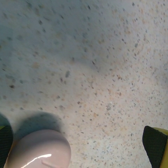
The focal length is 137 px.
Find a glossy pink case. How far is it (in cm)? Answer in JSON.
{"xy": [40, 148], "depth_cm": 9.0}
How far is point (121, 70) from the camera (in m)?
0.14
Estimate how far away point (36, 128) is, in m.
0.11
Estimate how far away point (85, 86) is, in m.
0.12
